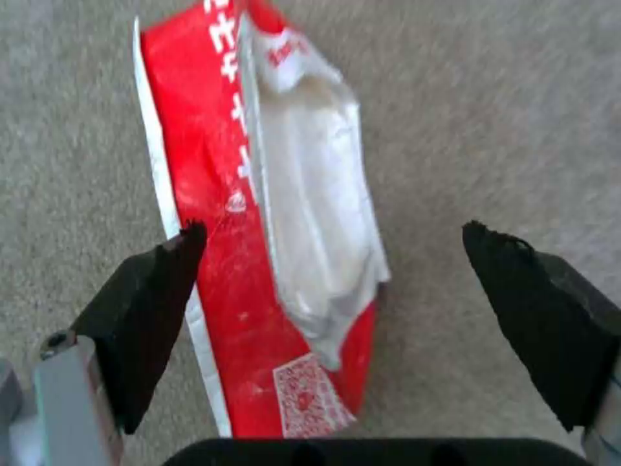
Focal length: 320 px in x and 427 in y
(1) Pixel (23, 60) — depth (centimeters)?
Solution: 15.4 centimeters
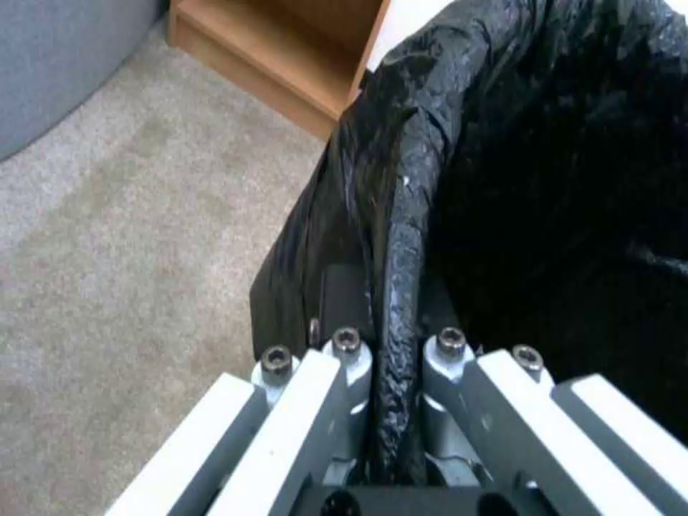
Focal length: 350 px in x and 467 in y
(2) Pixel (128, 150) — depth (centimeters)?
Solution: 54.5 centimeters
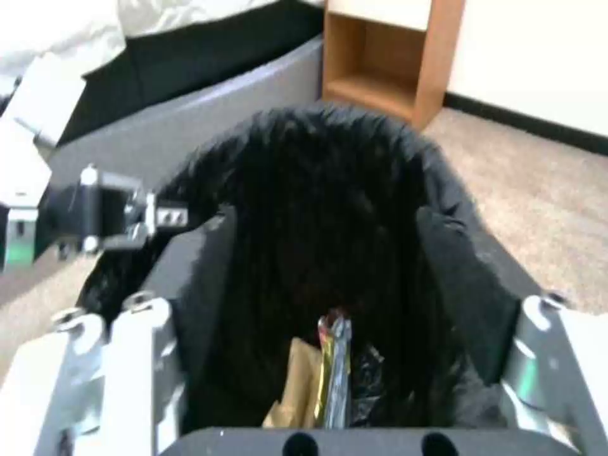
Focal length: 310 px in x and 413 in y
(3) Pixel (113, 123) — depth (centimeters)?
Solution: 74.4 centimeters
